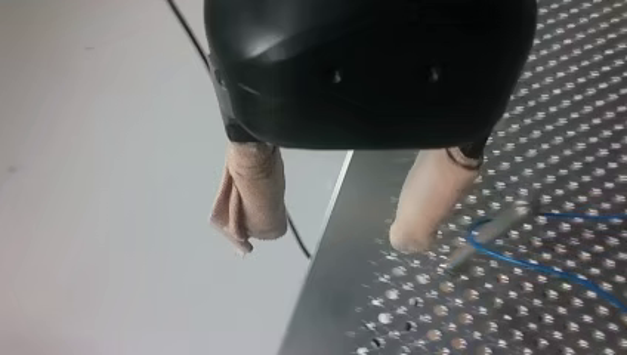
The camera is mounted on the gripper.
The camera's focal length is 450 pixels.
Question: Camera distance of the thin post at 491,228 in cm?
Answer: 27.1

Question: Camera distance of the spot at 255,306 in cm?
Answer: 109.4

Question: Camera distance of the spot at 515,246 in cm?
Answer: 38.1

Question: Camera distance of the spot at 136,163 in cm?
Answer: 120.3

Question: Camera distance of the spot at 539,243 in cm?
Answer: 38.2

